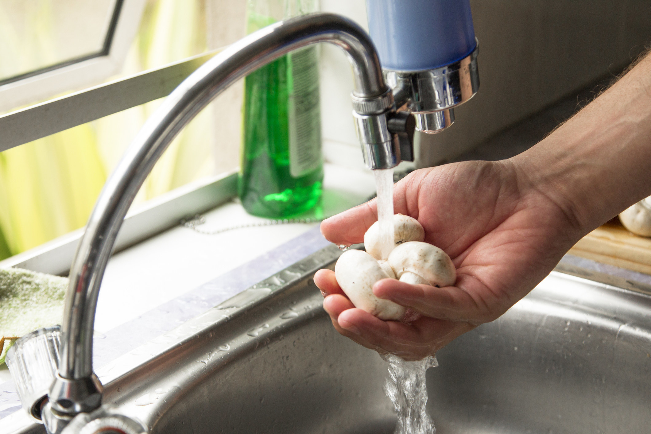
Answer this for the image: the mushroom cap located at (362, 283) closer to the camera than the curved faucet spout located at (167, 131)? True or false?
False
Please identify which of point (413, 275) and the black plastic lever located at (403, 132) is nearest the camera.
The black plastic lever located at (403, 132)
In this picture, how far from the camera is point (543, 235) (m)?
0.607 m
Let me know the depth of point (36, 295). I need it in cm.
67.5 cm
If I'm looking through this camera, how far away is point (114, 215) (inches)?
16.6 in
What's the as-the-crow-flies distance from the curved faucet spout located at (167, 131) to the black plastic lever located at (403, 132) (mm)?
125 mm
